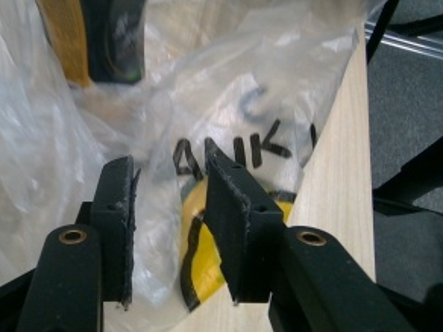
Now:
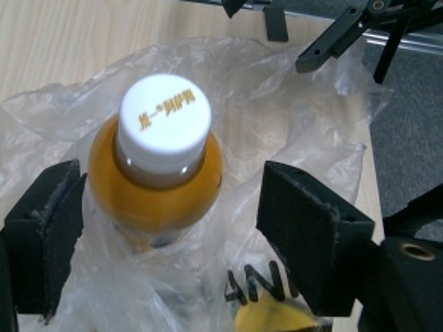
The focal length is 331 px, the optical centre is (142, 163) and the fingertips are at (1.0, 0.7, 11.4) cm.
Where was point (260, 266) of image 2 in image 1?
[221, 140]
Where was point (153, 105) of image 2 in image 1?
out of view
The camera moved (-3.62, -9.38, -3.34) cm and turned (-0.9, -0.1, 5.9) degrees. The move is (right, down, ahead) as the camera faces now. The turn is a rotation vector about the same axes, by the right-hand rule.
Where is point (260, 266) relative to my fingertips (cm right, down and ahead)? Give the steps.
Same point in image 1: (221, 140)
Lens distortion: small
Corrected for the turn = (221, 140) rotated by (0.9, 0.1, -5.9) degrees = (219, 127)
Disparity in y = 127 - 266 = -139 px
Pixels from centre = 127 - 163 = -36 px
Depth = (focal length * move down - pixels from centre * move ahead) / disparity = (331 * (-9.38) - (-36) * (-3.34)) / (-139) = (-3104.78 - 120.24) / (-139) = -3225.02 / (-139) = 23.2 cm
Right of the camera = (x - centre x) * depth / focal length = (260 - 142) * 23.2 / 331 = 8.3 cm
Down from the camera = (y - centre y) * depth / focal length = (266 - 163) * 23.2 / 331 = 7.2 cm
From the fingertips = (right, down, depth) - fingertips = (8.3, 7.2, 23.2) - (1.0, 0.7, 11.4) = (7.3, 6.5, 11.8) cm
If I closed now, would that point be between the fingertips? no
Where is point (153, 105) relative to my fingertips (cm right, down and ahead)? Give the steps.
Same point in image 1: out of view, so can't triangulate
Estimated depth ≈ 10.4 cm
Right of the camera = (x - centre x) * depth / focal length = (153 - 142) * 10.4 / 331 = 0.3 cm
Down from the camera = (y - centre y) * depth / focal length = (105 - 163) * 10.4 / 331 = -1.8 cm
From the fingertips = (right, down, depth) - fingertips = (0.3, -1.8, 10.4) - (1.0, 0.7, 11.4) = (-0.7, -2.5, -1.0) cm
If I closed now, would that point be between the fingertips? no
